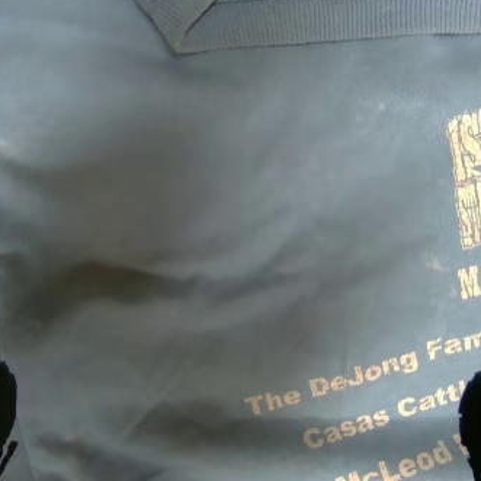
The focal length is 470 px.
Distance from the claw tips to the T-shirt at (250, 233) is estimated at 9.1 centimetres.
